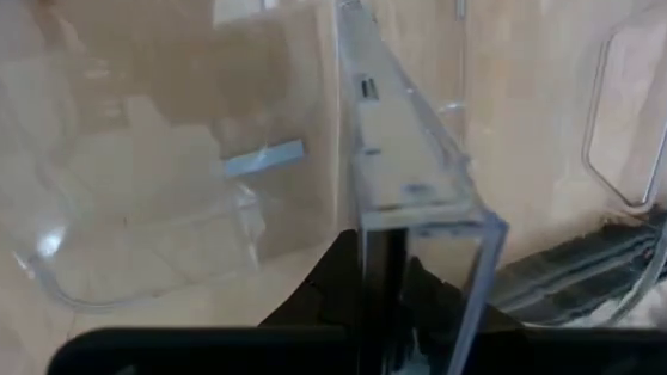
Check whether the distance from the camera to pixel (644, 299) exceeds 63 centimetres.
no

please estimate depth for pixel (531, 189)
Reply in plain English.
About 26.2 centimetres.

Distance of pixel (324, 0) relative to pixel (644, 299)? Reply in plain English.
approx 36.1 centimetres

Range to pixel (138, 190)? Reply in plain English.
Looks like 17.5 centimetres.

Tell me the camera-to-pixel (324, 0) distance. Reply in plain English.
Pixel (324, 0) sits about 16.9 centimetres away.

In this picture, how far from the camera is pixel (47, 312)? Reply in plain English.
Somewhere near 18.3 centimetres.

